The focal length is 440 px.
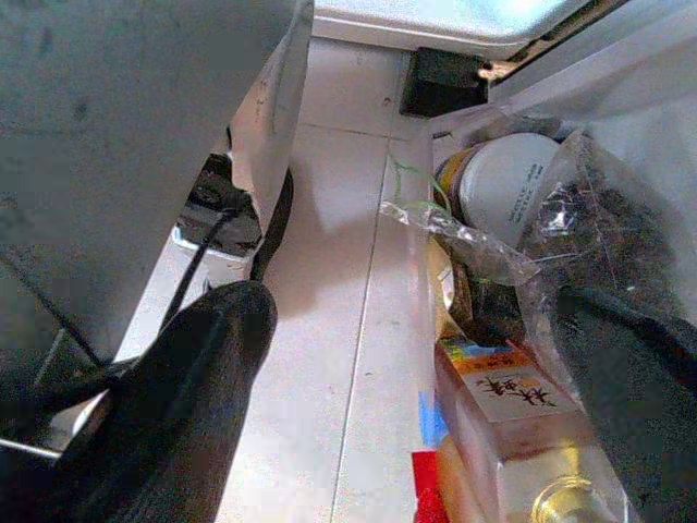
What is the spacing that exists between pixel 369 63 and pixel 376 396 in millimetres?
418

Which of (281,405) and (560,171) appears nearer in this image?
(560,171)

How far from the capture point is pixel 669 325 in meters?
0.074

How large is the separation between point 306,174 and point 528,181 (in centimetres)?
34.3

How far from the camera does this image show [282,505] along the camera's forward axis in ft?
1.989

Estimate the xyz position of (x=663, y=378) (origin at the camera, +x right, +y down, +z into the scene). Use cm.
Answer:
(5.0, 1.9, 7.0)

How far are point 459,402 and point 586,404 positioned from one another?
179mm

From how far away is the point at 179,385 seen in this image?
2.49 inches

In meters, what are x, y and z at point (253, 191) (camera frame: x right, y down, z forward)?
(-0.069, -0.048, 0.322)

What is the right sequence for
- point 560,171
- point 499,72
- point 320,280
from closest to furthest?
point 560,171 → point 499,72 → point 320,280

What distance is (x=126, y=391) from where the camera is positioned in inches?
2.47

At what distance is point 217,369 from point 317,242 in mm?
507

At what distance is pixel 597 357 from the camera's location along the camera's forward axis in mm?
88

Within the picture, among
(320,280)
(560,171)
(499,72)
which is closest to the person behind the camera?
(560,171)

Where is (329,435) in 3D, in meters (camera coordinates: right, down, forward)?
(-0.026, 0.240, 0.596)

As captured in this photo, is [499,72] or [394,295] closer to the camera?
[499,72]

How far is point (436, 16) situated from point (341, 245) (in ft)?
0.924

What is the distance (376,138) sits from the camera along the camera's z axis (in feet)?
1.817

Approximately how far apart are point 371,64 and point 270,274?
0.930 ft

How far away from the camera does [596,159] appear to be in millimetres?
233

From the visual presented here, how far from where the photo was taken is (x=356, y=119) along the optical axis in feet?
1.789

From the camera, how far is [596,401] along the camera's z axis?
3.46 inches

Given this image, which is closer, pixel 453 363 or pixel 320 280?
pixel 453 363
